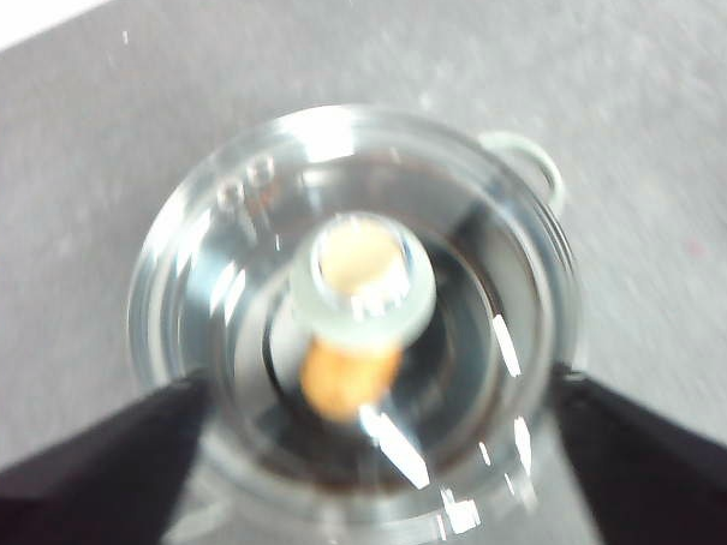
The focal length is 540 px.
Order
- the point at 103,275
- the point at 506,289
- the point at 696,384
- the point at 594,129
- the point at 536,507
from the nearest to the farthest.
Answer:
the point at 506,289
the point at 536,507
the point at 696,384
the point at 103,275
the point at 594,129

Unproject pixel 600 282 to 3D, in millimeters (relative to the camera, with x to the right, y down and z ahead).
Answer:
(198, 9, 452)

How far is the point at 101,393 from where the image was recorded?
423 millimetres

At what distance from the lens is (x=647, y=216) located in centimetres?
47.2

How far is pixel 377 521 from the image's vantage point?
259 millimetres

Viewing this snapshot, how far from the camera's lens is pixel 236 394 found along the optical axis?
0.35m

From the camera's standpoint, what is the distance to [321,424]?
0.35 m

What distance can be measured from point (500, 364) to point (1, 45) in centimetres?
55.5

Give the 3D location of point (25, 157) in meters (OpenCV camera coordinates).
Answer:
(-0.300, -0.102, 0.496)

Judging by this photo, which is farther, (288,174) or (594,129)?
(594,129)

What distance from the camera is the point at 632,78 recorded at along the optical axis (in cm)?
52.2

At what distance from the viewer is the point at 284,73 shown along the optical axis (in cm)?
52.5

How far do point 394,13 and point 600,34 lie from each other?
20.6cm

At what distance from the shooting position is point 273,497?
0.26 meters

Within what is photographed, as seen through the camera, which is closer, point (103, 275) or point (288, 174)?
point (288, 174)

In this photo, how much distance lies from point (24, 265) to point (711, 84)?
643 millimetres

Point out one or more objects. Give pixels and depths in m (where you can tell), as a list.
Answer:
- potato [350,379]: 0.299 m
- glass lid [347,333]

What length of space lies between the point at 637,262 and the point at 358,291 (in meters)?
0.32
